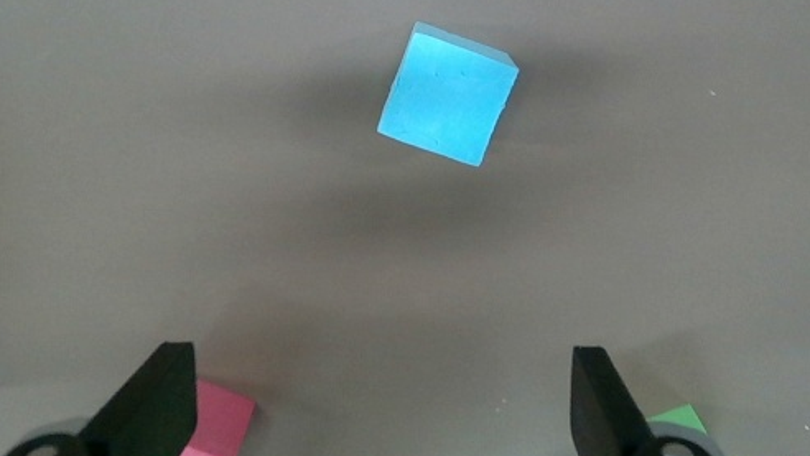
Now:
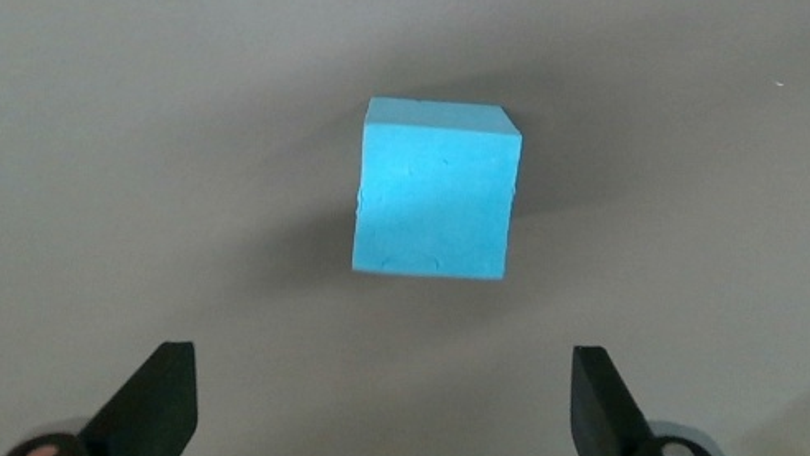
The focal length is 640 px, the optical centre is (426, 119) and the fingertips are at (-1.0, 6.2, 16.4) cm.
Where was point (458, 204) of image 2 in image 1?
[463, 106]
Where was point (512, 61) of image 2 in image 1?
[524, 22]
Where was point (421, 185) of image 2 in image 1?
[441, 85]
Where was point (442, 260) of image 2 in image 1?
[440, 142]
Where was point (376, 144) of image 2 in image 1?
[417, 48]
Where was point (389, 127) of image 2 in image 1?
[430, 38]
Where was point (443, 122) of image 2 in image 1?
[468, 47]
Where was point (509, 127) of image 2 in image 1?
[511, 63]
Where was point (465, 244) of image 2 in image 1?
[459, 135]
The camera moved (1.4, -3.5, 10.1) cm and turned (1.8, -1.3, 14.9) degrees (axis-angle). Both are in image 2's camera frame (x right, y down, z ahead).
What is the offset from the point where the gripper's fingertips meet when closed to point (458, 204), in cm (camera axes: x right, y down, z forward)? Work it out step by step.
Same point in image 1: (463, 106)
Lens distortion: small
With the camera's turn undone = (463, 106) rotated by (-1.8, 1.3, -14.9) degrees = (475, 115)
Parallax in y = 115 - 204 = -89 px
Pixels from centre = 115 - 119 = -4 px
Depth = (focal length × move down - pixels from centre × move ahead) / parallax = (640 × (-3.5) - (-4) × 10.1) / (-89) = (-2240 - (-40.4)) / (-89) = -2199.6 / (-89) = 24.7 cm
Right of the camera = (x - centre x) × depth / focal length = (458 - 426) × 24.7 / 640 = 1.2 cm
Down from the camera = (y - centre y) × depth / focal length = (204 - 119) × 24.7 / 640 = 3.3 cm
From the fingertips = (right, down, depth) - fingertips = (1.2, 3.3, 24.7) - (-1.0, 6.2, 16.4) = (2.2, -2.9, 8.3) cm
Is that point where the fingertips would close? no
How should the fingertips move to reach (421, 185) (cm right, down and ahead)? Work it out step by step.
Same point in image 1: (441, 85)
Lens distortion: small
With the camera's turn undone = (441, 85) rotated by (-1.8, 1.3, -14.9) degrees = (449, 100)
Parallax in y = 100 - 185 = -85 px
Pixels from centre = 100 - 119 = -19 px
Depth = (focal length × move down - pixels from centre × move ahead) / parallax = (640 × (-3.5) - (-19) × 10.1) / (-85) = (-2240 - (-191.9)) / (-85) = -2048.1 / (-85) = 24.1 cm
Right of the camera = (x - centre x) × depth / focal length = (421 - 426) × 24.1 / 640 = -0.2 cm
Down from the camera = (y - centre y) × depth / focal length = (185 - 119) × 24.1 / 640 = 2.5 cm
From the fingertips = (right, down, depth) - fingertips = (-0.2, 2.5, 24.1) - (-1.0, 6.2, 16.4) = (0.8, -3.7, 7.7) cm
Is that point where the fingertips would close? no
